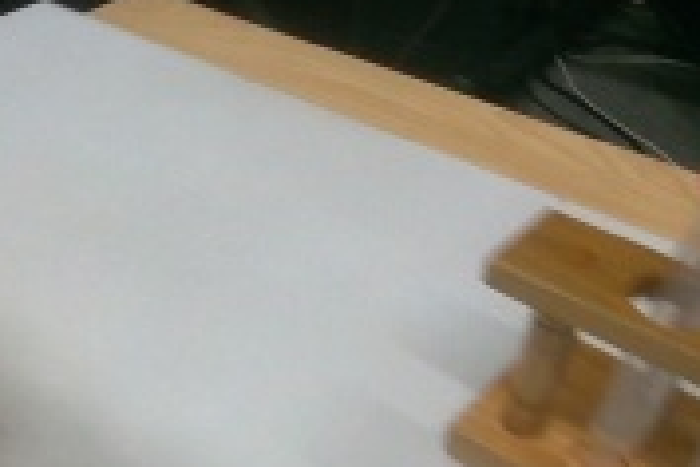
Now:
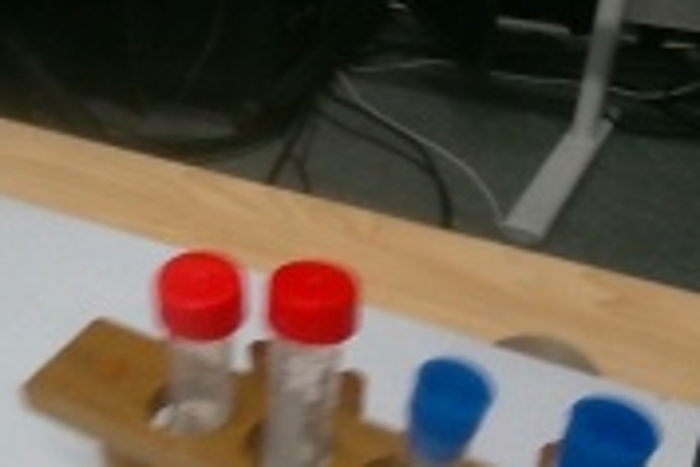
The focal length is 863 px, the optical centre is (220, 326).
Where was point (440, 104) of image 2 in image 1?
[665, 105]
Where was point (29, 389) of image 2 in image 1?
[495, 263]
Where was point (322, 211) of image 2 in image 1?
[650, 169]
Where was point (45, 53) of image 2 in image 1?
[268, 1]
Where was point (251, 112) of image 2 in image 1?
[463, 87]
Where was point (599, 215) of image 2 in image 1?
out of view
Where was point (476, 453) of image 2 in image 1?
out of view
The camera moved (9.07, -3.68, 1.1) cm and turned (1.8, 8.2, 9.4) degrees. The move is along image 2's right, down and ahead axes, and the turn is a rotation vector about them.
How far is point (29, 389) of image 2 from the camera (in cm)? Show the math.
In image 1: (495, 263)
Lens distortion: small
Without the rotation = (495, 263) rotated by (-1.8, -8.2, -9.4) degrees = (353, 259)
Disparity in x = 353 - 29 = 324 px
Pixels from centre = 353 - 220 = 133 px
Depth = (focal length * move right - pixels from centre * move ahead) / disparity = (863 * 9.07 - 133 * 1.1) / 324 = (7827.41 - 146.3) / 324 = 7681.11 / 324 = 23.7 cm
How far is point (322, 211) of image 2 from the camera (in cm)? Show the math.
In image 1: (650, 169)
Lens distortion: small
Without the rotation = (650, 169) rotated by (-1.8, -8.2, -9.4) degrees = (477, 151)
Disparity in x = 477 - 322 = 155 px
Pixels from centre = 477 - 220 = 257 px
Depth = (focal length * move right - pixels from centre * move ahead) / disparity = (863 * 9.07 - 257 * 1.1) / 155 = (7827.41 - 282.7) / 155 = 7544.71 / 155 = 48.7 cm
